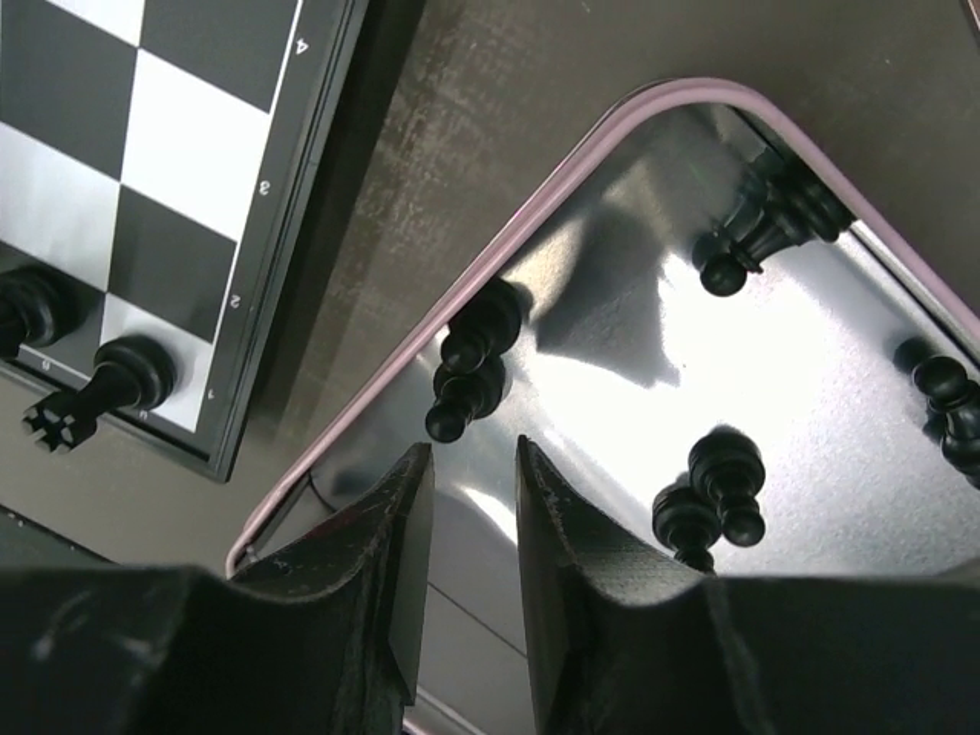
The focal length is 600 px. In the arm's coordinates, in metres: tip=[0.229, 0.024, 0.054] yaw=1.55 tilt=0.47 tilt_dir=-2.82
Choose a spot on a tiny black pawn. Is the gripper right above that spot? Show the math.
Tiny black pawn: pixel (470, 397)
Where the gripper would land: (493, 401)
Offset right in the picture ~ -0.005 m
Offset up in the picture ~ 0.005 m
Picture right, in the arm's axes = (cos(yaw), sin(yaw)) = (cos(1.55), sin(1.55)) = (0.021, 1.000)
Picture up, in the arm's axes = (-sin(yaw), cos(yaw)) = (-1.000, 0.021)
Move = offset right * picture right + offset up * picture up = -0.005 * (0.021, 1.000) + 0.005 * (-1.000, 0.021) = (-0.005, -0.005) m
Goal = tip + move = (0.229, 0.024) + (-0.005, -0.005) = (0.224, 0.019) m
Distance to move = sqrt((-0.005)**2 + (-0.005)**2) = 0.007 m
Lined up (within 0.02 m)? 0.007 < 0.02, so yes
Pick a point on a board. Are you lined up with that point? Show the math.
Board: pixel (164, 123)
Where the gripper would land: (493, 401)
Offset right in the picture ~ -0.085 m
Offset up in the picture ~ 0.075 m
Picture right, in the arm's axes = (cos(yaw), sin(yaw)) = (cos(1.55), sin(1.55)) = (0.021, 1.000)
Picture up, in the arm's axes = (-sin(yaw), cos(yaw)) = (-1.000, 0.021)
Move = offset right * picture right + offset up * picture up = -0.085 * (0.021, 1.000) + 0.075 * (-1.000, 0.021) = (-0.077, -0.083) m
Goal = tip + move = (0.229, 0.024) + (-0.077, -0.083) = (0.152, -0.059) m
Distance to move = sqrt((-0.077)**2 + (-0.083)**2) = 0.113 m
Lined up (within 0.02 m)? 0.113 >= 0.02, so no
